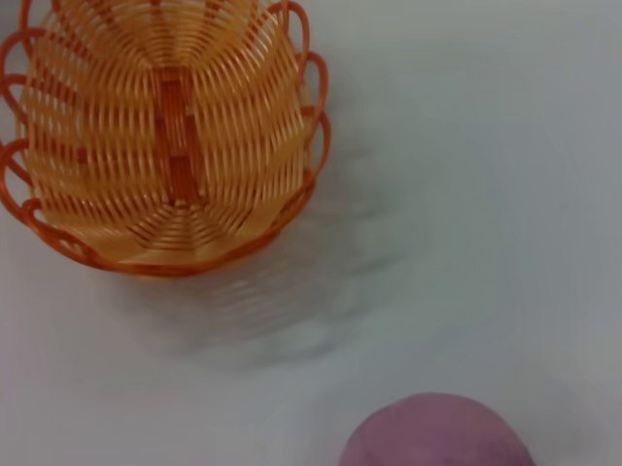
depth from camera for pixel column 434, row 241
25.3 cm, roughly.
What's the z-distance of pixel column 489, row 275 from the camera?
It's roughly 24.7 cm from the lens.
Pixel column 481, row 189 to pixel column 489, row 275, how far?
~4.3 cm
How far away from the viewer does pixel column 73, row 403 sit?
21.0 cm from the camera.
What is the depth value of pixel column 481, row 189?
About 26.9 cm.
